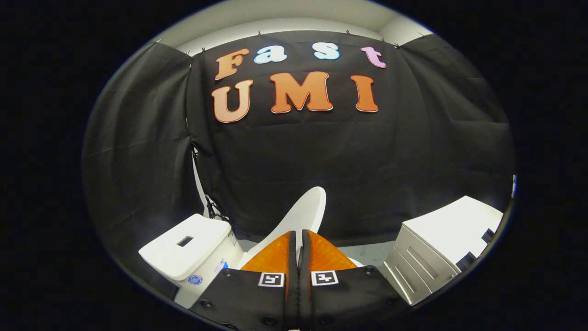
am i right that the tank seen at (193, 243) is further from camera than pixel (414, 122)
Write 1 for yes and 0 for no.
0
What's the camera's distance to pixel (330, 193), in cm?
~97.9 cm
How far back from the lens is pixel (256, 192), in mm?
~1049 mm
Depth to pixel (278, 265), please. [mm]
~79 mm
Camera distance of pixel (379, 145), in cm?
~86.2 cm
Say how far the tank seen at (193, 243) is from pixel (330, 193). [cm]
~87.3 cm
